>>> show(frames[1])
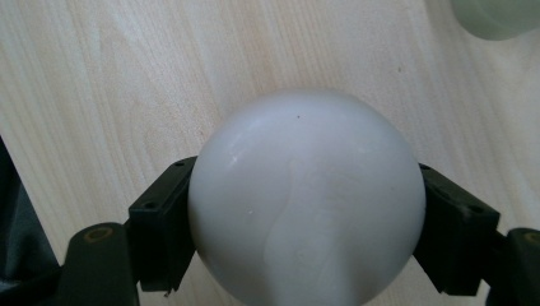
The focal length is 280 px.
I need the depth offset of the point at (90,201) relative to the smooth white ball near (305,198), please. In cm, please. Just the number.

7.3

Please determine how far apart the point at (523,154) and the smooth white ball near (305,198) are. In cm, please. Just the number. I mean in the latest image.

12.6

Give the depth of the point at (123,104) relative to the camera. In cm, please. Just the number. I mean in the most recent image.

13.1

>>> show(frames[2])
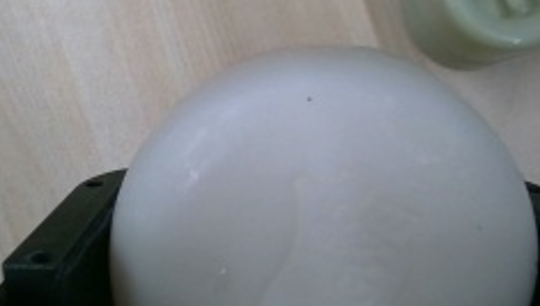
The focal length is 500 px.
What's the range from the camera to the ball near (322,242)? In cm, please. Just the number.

6.5

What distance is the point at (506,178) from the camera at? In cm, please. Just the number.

7.2

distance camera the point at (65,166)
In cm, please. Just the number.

17.1

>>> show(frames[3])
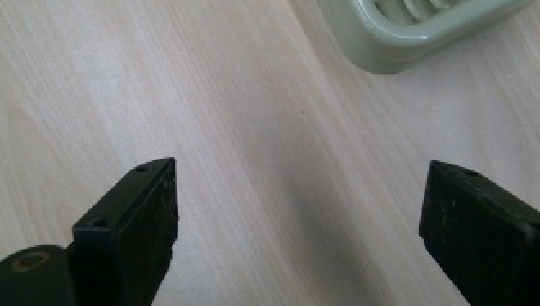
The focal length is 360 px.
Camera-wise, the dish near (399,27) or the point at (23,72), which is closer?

dish near (399,27)

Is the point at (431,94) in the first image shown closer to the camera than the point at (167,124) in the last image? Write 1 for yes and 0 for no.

1

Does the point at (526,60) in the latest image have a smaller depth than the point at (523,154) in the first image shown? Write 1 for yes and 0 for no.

0

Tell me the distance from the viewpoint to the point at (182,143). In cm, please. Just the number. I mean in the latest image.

15.8

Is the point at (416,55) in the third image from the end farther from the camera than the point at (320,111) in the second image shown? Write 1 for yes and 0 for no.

1

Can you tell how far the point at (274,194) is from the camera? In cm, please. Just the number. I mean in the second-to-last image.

6.6

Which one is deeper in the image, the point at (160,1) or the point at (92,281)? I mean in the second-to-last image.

point at (160,1)

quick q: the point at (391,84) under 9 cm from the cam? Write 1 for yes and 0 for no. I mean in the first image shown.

0

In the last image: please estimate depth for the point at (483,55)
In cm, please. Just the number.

14.9

